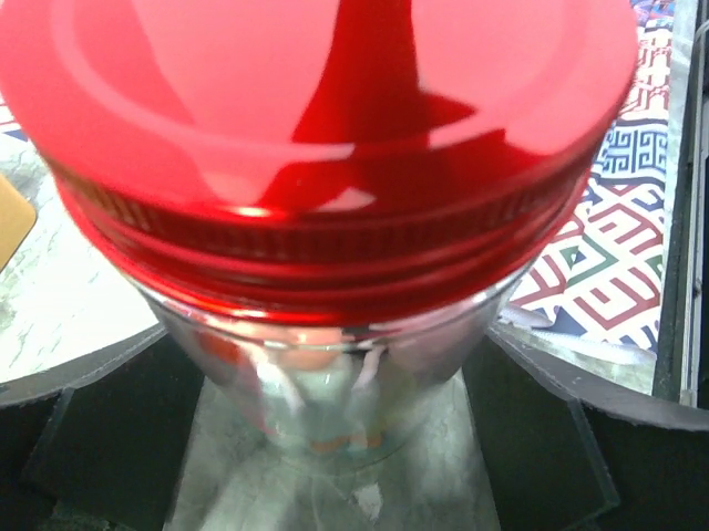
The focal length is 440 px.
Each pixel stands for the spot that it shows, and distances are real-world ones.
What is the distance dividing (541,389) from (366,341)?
0.156 ft

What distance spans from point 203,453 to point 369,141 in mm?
122

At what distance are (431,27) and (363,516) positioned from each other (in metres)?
0.124

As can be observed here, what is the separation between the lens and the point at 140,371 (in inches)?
3.87

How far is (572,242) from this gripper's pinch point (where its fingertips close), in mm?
95

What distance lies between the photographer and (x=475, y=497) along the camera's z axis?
0.415 feet

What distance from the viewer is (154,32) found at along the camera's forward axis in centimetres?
4.8

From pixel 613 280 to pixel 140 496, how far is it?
0.160 m

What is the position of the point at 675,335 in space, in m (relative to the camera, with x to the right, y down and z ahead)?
(0.122, 0.025, 0.162)

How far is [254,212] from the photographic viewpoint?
0.129 feet

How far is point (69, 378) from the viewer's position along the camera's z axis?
8.4 centimetres

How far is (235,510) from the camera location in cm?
12.4

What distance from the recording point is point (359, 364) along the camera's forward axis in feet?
0.203

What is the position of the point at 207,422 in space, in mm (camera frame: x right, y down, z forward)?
(-46, 49, 136)

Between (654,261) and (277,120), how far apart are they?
0.533 feet

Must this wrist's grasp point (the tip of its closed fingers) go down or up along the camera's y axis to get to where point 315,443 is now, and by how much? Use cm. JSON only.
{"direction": "down", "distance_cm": 2.3}

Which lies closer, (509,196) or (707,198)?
(509,196)

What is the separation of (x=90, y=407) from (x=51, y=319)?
0.308 ft

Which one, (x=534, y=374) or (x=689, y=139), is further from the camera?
(x=689, y=139)

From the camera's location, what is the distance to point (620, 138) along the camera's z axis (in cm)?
20.2

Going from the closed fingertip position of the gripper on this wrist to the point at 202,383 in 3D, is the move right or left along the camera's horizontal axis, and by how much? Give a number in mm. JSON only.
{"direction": "left", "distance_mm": 43}

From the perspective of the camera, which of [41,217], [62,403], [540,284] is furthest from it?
[41,217]

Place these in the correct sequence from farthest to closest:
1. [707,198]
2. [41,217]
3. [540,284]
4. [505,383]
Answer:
[707,198] → [41,217] → [540,284] → [505,383]

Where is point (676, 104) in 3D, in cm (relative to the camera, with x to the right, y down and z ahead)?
(16.5, -8.4, 21.8)

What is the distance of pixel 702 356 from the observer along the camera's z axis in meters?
0.155

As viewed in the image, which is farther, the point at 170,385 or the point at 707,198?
the point at 707,198

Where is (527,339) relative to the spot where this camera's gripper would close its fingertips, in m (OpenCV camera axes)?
(0.067, 0.007, 0.002)
